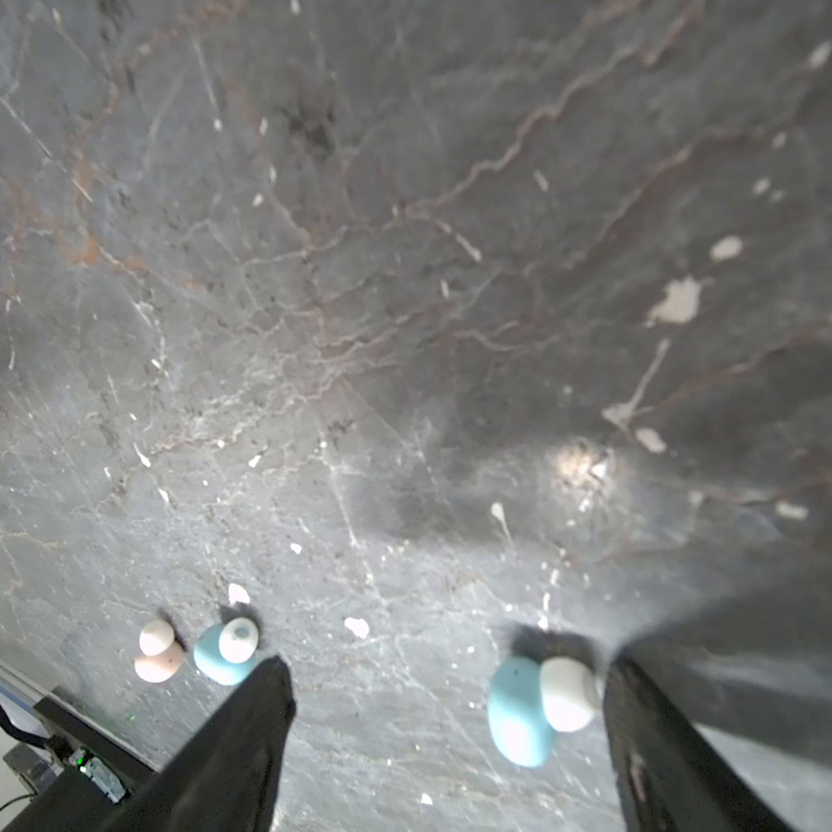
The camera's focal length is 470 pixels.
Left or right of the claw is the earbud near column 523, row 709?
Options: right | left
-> right
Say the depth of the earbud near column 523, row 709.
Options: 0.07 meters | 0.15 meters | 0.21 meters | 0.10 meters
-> 0.10 meters
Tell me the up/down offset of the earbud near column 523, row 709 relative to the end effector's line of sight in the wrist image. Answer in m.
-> 0.01 meters down
